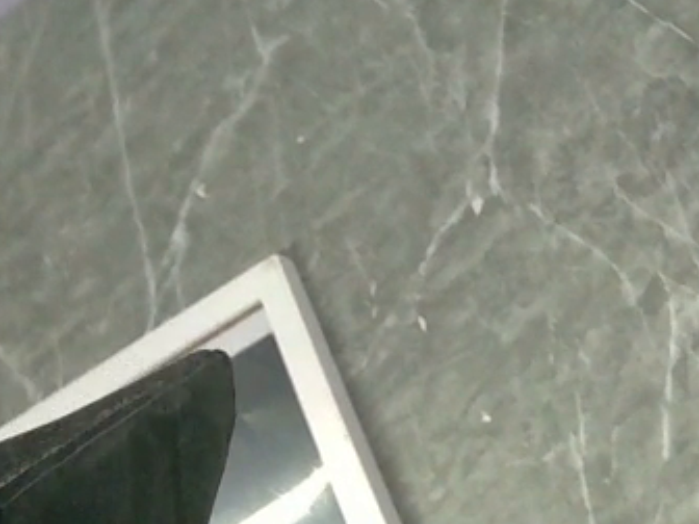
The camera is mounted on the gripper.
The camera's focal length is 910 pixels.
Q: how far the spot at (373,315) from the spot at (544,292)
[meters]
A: 0.104
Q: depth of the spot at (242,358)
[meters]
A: 0.566
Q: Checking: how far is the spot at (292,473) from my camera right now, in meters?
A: 0.528
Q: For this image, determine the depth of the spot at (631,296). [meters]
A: 0.466
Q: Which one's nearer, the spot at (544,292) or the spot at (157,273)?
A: spot at (544,292)
